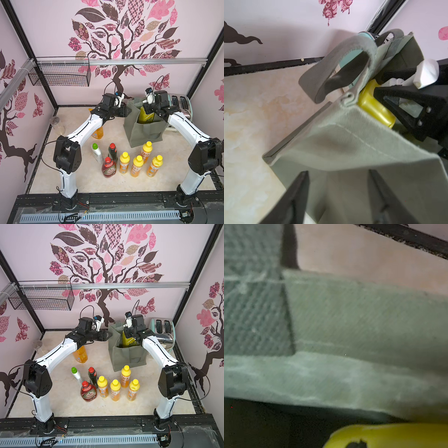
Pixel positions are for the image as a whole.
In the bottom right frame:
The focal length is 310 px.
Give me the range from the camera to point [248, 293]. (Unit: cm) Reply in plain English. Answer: The distance between the lens and point [248, 293] is 7.7 cm.
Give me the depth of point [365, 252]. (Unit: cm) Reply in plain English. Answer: The estimated depth of point [365, 252] from the camera is 41.1 cm.
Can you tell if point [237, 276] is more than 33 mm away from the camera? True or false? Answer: true
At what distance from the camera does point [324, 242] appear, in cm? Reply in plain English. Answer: From the viewpoint of this photo, point [324, 242] is 42.4 cm away.
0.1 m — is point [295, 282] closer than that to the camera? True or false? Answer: true
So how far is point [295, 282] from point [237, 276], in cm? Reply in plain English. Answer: The distance separating point [295, 282] and point [237, 276] is roughly 1.1 cm.
